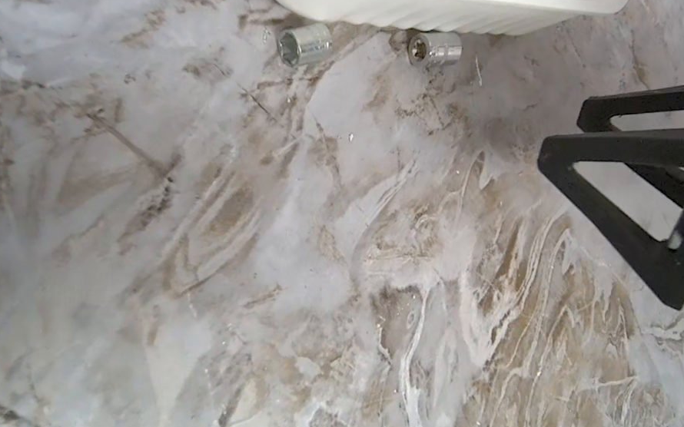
What's the 3D distance the surface at (242, 415) to the surface at (659, 355)? No need to be exact.
Answer:
Somewhere around 36 centimeters.
What is the true 3D distance from the surface at (14, 358) to the surface at (449, 207)? No need to be exact.
Answer:
They're about 21 centimeters apart.
When you look at this photo, can you tell me which of the two, the surface at (256, 126) or the surface at (659, 355), is positioned farther away from the camera that took it?
Answer:
My answer is the surface at (659, 355).
How distant is the surface at (256, 126) from the surface at (190, 72)? No need to be exact.
Answer:
Around 3 centimeters, point to point.
Does the camera see the surface at (190, 72) at a greater distance than the surface at (14, 358)?
Answer:
yep
